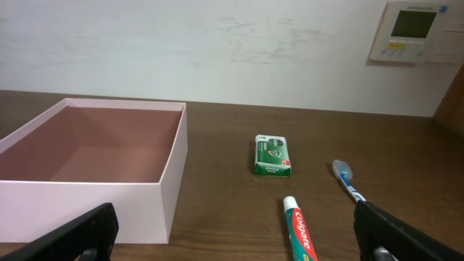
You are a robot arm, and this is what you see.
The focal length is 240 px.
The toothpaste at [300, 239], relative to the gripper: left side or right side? right
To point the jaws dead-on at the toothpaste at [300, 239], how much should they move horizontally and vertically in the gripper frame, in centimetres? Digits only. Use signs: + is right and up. (7.7, -14.6)
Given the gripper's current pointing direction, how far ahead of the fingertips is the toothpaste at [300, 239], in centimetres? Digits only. 11.3
